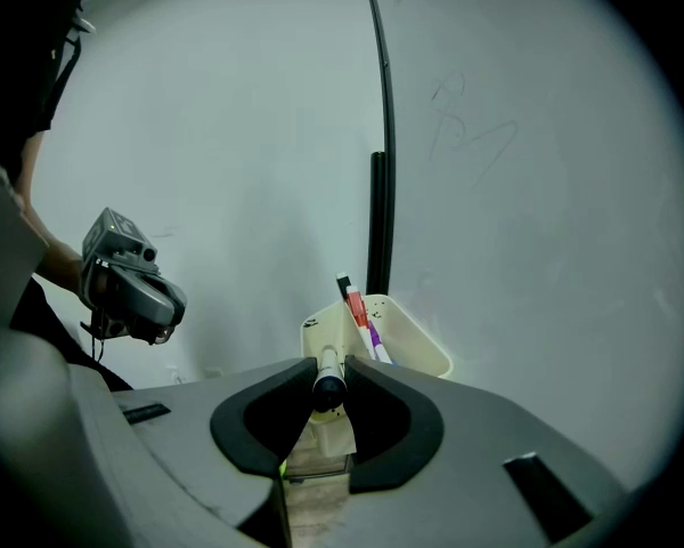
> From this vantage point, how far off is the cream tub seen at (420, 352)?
14.0 cm
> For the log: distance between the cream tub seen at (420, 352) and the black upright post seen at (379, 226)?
14.2 cm
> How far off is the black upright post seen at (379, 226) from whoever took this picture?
20.1 cm
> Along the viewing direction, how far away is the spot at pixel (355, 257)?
68.9 cm
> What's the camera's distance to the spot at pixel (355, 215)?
63.6 cm
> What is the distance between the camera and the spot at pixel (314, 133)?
50.8 cm
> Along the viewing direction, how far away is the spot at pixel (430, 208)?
12.5 cm
